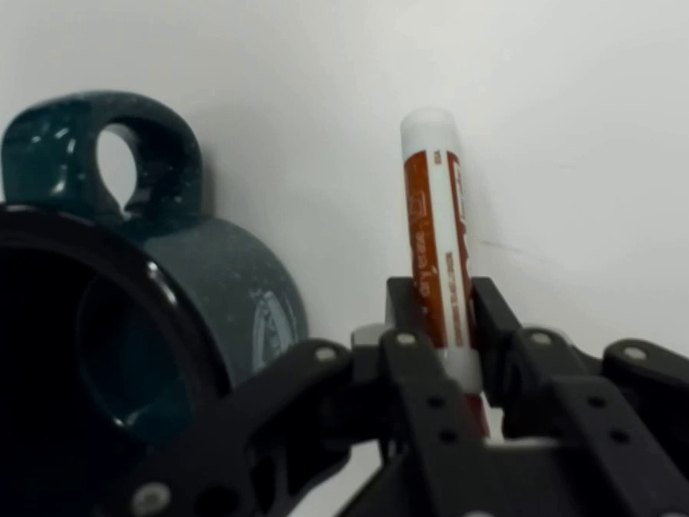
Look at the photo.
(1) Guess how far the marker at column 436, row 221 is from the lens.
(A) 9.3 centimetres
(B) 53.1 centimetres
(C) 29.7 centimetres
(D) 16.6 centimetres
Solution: D
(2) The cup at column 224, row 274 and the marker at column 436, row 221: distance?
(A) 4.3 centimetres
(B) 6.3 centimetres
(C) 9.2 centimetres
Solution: B
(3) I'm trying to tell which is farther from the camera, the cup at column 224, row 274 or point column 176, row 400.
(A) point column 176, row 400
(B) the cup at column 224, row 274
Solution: A
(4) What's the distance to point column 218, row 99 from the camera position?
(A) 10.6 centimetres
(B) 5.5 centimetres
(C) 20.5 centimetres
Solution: C
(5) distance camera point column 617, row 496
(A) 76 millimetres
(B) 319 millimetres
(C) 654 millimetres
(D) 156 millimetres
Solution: A
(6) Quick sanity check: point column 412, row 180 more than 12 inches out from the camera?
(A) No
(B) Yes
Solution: A
